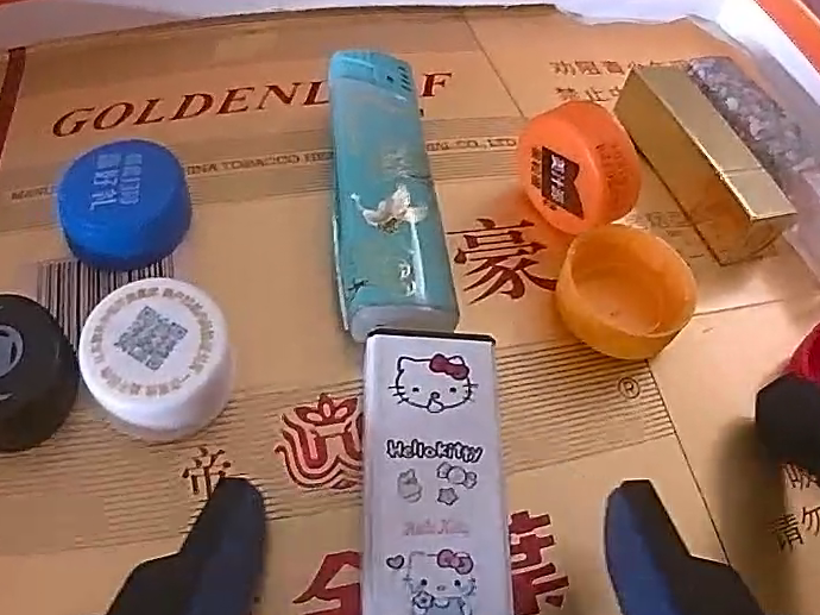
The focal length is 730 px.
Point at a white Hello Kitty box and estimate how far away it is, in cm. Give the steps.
Pixel: (437, 587)
Opposite edges: (363, 547), (507, 545)
Size in the image = √((507 − 363)² + (547 − 545)²) = 144 px
Real size ≈ 2.4 cm
Depth = focal length × real size ÷ size in the image = 730 × 2.4 ÷ 144 = 12.2 cm
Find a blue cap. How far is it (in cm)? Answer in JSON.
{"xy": [120, 194], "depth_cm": 14.5}
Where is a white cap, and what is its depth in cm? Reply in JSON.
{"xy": [153, 350], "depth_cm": 12.6}
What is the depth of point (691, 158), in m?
0.182
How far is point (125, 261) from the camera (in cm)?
14.5
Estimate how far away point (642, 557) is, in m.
0.099
